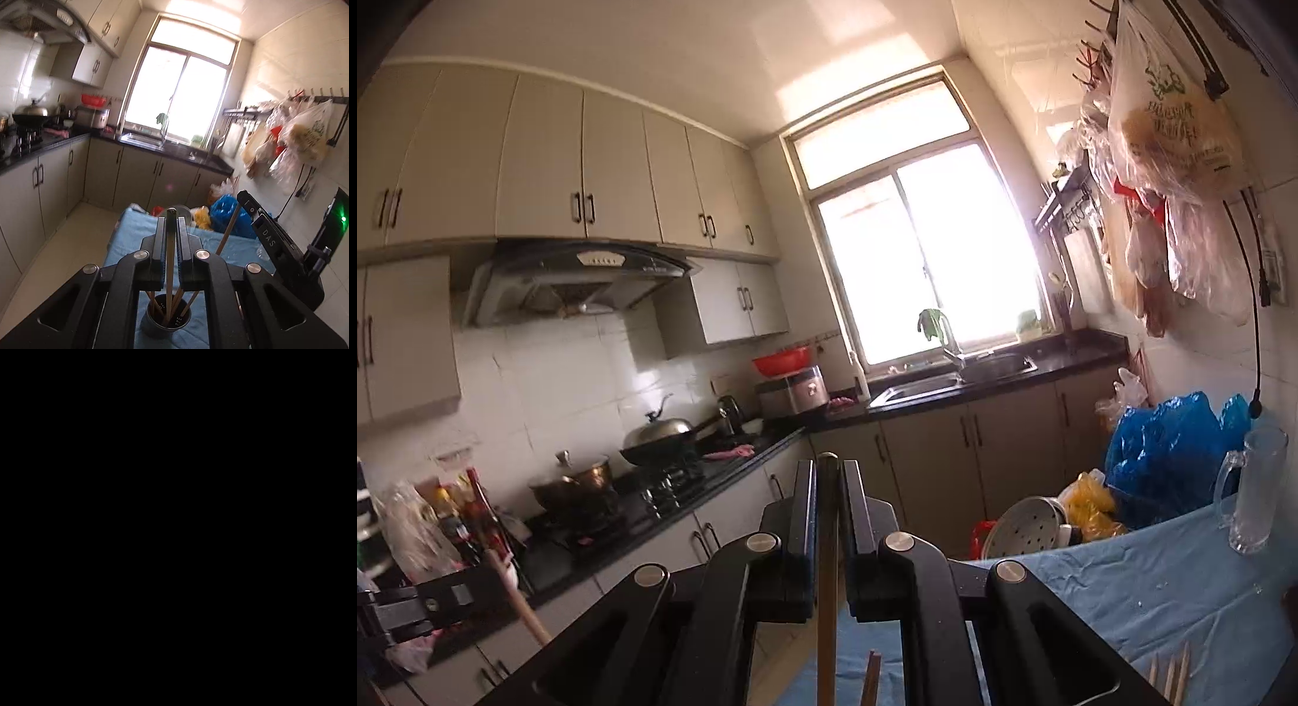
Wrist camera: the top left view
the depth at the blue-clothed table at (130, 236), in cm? 50.1 cm or so.
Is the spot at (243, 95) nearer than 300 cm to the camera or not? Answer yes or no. Yes
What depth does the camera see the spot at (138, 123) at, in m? The spot at (138, 123) sits about 2.018 m away.
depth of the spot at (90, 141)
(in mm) 1420 mm.
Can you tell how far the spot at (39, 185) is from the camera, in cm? Depth: 76.9 cm.
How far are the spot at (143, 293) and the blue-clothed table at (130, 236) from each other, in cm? About 20.9 cm, straight-line.
